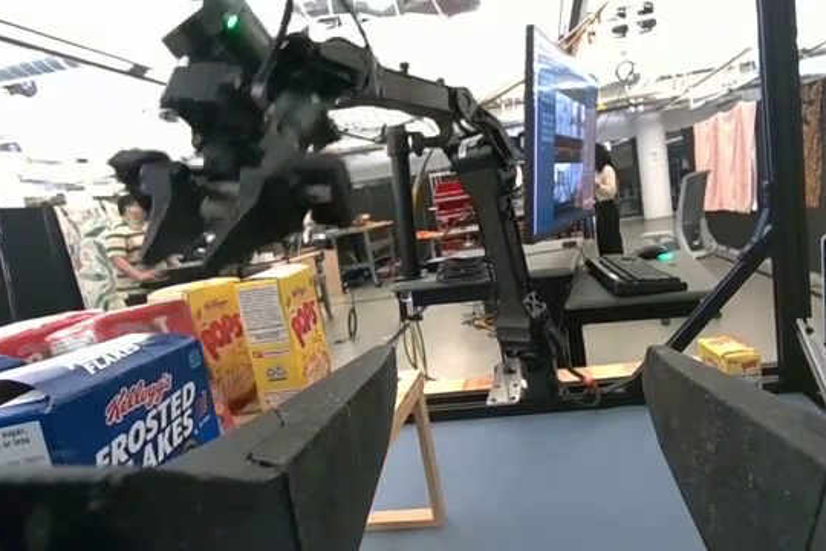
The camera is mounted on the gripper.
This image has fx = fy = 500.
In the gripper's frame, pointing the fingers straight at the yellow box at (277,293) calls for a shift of 17.2 cm to the left and 9.0 cm down.
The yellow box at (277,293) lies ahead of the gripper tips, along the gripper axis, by 27.4 cm.
